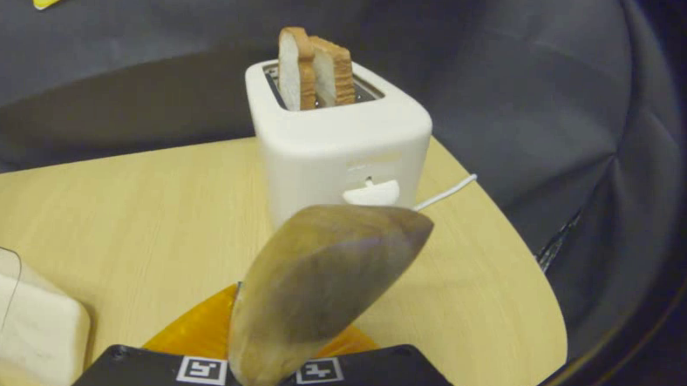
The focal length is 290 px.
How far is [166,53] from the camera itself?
28.8 centimetres

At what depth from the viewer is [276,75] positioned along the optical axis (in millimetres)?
291

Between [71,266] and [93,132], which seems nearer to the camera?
[71,266]

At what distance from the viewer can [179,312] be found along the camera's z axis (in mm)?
212

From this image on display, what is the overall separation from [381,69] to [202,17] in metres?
0.257

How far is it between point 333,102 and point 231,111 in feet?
0.786

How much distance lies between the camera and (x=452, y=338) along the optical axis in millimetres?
217

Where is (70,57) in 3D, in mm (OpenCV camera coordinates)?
(-395, -243, 237)

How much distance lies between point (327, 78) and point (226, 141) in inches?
11.33

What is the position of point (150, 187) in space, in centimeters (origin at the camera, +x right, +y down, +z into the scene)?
(-27.3, -0.7, 34.4)

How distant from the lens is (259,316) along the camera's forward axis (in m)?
0.066

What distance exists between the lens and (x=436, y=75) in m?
0.406

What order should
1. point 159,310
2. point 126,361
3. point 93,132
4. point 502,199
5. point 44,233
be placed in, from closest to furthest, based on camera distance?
point 126,361 → point 159,310 → point 44,233 → point 93,132 → point 502,199

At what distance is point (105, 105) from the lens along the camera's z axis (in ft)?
1.062

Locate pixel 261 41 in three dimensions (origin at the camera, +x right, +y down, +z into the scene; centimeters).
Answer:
(-9.1, -21.9, 30.7)

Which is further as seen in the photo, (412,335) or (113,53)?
(113,53)

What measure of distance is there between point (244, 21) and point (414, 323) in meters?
0.415

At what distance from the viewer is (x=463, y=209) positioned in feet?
1.119

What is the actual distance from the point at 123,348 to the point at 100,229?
32.2 centimetres

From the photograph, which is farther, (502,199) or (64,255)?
(502,199)

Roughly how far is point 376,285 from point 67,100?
21.52 inches

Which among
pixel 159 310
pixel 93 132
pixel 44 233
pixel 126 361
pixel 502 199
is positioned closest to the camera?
pixel 126 361

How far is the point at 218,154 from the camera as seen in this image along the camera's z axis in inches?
16.30
